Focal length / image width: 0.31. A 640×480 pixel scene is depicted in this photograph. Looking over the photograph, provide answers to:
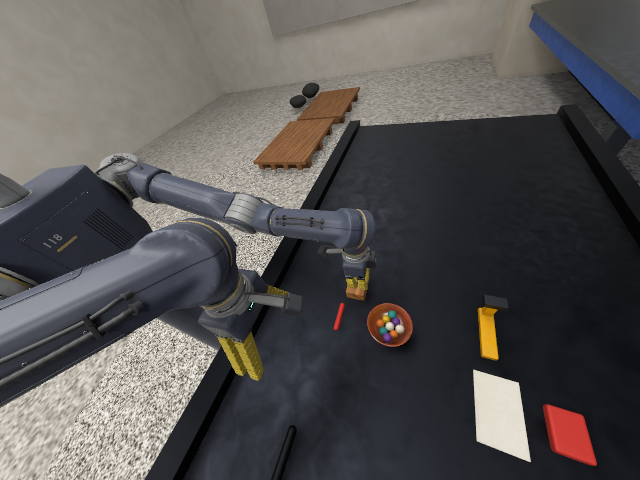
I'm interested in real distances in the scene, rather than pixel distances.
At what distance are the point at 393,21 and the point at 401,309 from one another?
6.153 metres

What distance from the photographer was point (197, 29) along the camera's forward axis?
5.848 metres

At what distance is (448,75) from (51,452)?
6.519 meters

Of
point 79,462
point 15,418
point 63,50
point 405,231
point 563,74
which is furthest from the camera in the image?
point 63,50

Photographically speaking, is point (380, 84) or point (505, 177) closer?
point (505, 177)

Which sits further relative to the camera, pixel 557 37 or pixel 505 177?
pixel 557 37

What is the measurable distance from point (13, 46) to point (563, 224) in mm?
6757

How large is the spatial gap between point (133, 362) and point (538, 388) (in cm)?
232.2

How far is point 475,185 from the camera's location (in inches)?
37.74

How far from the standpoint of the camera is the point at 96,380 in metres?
1.665

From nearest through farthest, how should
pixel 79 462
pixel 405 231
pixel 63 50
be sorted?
pixel 405 231 < pixel 79 462 < pixel 63 50

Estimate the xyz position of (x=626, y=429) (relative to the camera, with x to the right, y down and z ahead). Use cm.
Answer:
(60.3, 37.3, 44.1)

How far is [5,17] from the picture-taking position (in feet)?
10.908

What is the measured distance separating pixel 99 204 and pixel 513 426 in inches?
44.95

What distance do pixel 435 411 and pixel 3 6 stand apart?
682.7 cm

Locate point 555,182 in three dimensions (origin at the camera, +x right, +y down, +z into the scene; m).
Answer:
(0.923, -0.225, 0.879)

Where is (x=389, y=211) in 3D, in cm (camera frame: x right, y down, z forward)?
(29.9, -12.3, 96.5)

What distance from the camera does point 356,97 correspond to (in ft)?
13.656

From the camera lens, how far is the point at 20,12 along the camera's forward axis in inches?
135.34

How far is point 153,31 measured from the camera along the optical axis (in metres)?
5.066

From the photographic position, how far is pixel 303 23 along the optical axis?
496.3cm

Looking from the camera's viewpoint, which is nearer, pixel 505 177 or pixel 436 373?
pixel 436 373

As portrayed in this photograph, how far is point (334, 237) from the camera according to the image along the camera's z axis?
49.1 centimetres
